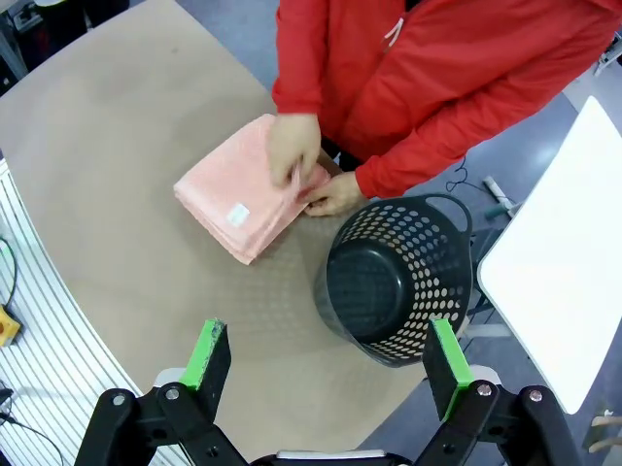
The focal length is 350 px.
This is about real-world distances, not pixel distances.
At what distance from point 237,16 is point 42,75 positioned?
157.3 cm

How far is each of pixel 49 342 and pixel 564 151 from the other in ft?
5.28

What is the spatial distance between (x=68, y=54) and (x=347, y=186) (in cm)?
81.5

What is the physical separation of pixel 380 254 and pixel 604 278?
33.77 inches

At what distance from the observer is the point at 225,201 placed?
0.61m

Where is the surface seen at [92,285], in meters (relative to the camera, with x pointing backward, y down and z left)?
(-0.584, 0.091, 0.425)

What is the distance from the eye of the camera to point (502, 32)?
357 millimetres

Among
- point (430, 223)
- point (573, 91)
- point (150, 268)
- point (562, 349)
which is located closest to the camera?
point (430, 223)

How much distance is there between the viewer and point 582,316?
2.698 feet

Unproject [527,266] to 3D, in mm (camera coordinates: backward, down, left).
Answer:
(-808, 74, -568)

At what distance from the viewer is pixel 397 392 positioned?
2.152ft

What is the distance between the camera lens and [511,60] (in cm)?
37.9

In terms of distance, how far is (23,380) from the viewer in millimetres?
610

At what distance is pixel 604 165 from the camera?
3.288 feet

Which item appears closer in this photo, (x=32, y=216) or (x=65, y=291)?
(x=32, y=216)

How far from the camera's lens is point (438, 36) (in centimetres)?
41.4

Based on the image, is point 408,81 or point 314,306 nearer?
point 408,81

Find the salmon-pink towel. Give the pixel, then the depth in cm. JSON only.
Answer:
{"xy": [241, 200], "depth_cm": 61.2}

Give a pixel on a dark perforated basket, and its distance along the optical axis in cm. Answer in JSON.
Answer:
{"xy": [397, 281], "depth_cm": 70.5}
